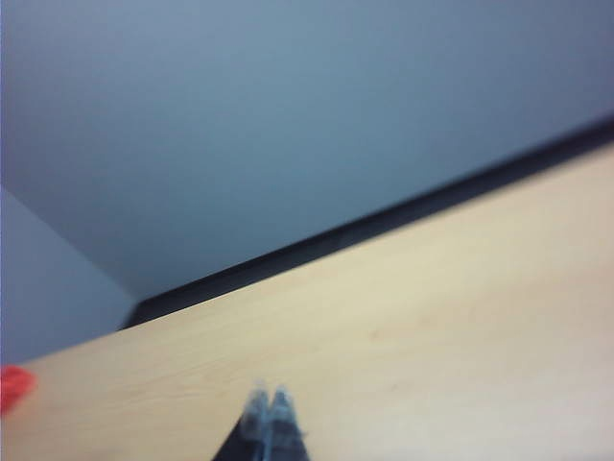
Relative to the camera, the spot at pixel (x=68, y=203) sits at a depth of 2.4 meters.
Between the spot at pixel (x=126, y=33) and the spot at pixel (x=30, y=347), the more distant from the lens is the spot at pixel (x=30, y=347).
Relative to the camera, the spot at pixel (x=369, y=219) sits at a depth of 2.0 meters.
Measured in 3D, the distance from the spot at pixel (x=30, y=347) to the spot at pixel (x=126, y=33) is 1.7 meters.
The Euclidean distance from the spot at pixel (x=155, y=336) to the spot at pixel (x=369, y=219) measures 1.3 meters.
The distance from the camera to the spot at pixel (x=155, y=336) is 0.9 meters.
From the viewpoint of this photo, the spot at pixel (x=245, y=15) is 1.5 meters away.
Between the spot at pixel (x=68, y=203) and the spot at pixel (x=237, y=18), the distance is 1.5 meters.
